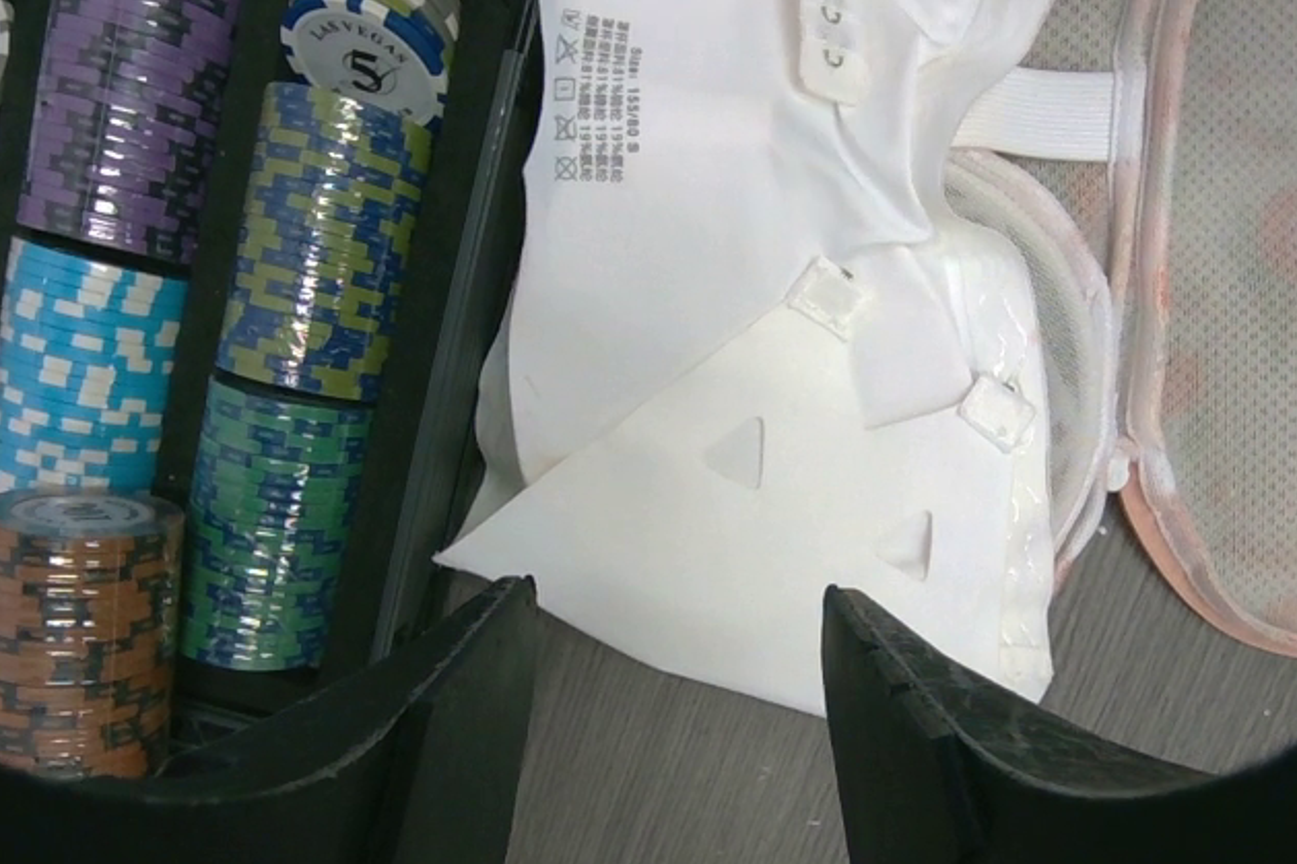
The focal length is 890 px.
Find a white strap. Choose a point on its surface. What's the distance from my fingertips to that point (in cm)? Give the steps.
Where the fingertips would meet: at (675, 599), depth ≈ 14.9 cm
White strap: at (1046, 114), depth ≈ 23.3 cm
Forward = object depth - fingertip depth = 23.3 - 14.9 = 8.4 cm
Right of the fingertips ≈ 9.6 cm
Down from the fingertips ≈ -11.7 cm
Distance = √(forward² + right² + down²) = √(8.4² + 9.6² + (-11.7)²) = 17.3 cm
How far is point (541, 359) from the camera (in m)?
0.228
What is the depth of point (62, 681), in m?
0.186
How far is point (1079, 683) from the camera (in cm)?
27.4
